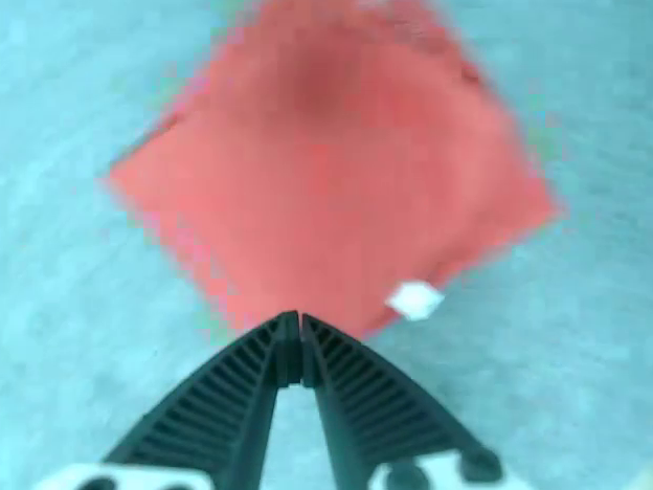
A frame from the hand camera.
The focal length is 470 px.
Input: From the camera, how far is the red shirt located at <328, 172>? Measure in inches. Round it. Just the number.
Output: 10
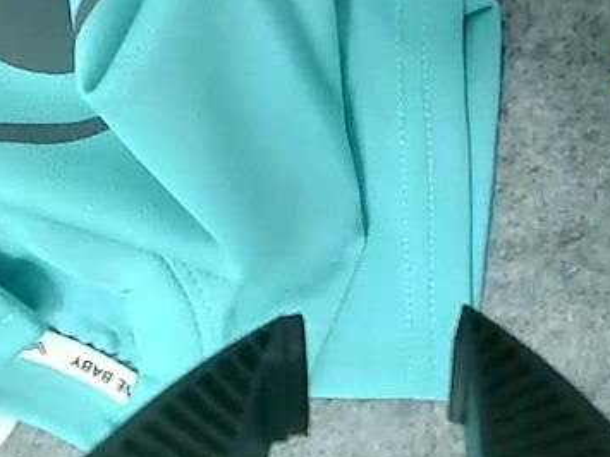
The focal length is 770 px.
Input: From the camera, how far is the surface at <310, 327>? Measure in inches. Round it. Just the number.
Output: 8
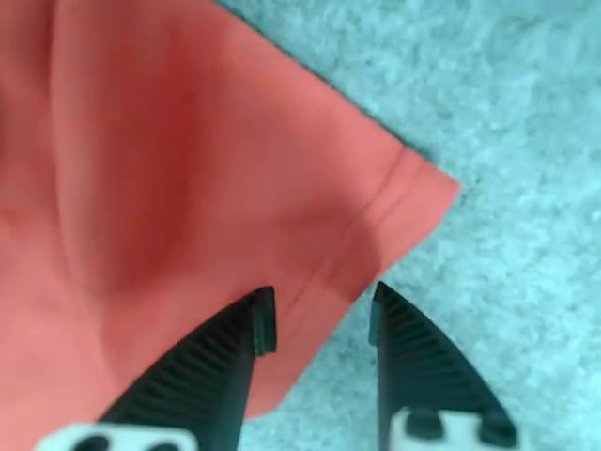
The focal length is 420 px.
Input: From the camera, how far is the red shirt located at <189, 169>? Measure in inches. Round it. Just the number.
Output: 5
